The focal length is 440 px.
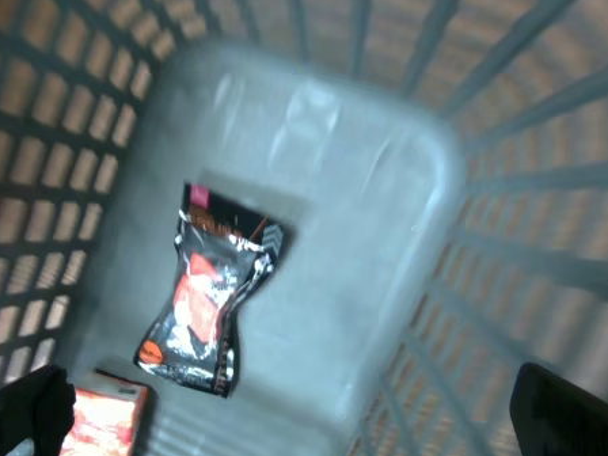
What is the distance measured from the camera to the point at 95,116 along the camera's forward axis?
272 millimetres

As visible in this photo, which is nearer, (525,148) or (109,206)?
(525,148)

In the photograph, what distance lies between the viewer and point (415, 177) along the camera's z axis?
0.304m

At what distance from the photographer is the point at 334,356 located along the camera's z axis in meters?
0.318

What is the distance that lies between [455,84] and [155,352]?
0.267 meters

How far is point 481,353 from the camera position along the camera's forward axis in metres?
0.185

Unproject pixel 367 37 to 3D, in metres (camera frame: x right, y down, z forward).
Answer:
(0.032, -0.097, 0.225)

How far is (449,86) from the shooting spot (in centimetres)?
24.1

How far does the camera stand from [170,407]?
1.102 feet

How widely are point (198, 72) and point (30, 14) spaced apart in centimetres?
12.5

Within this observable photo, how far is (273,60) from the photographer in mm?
304

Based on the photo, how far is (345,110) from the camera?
30.8 cm

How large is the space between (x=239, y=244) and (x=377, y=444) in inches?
6.04

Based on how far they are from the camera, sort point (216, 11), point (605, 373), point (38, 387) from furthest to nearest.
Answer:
point (216, 11) > point (605, 373) > point (38, 387)

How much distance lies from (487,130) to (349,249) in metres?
0.119

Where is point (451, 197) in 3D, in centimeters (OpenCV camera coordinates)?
(9.8, -2.0, 29.7)

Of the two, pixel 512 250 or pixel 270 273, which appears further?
pixel 270 273

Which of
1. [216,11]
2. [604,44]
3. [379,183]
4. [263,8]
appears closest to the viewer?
[604,44]

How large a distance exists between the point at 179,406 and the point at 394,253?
201 millimetres

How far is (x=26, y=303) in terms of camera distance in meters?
0.281

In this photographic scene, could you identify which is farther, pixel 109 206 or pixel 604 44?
pixel 109 206

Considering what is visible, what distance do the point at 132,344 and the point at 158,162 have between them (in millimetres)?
142

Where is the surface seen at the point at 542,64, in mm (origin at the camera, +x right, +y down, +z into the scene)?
(93, -64, 174)
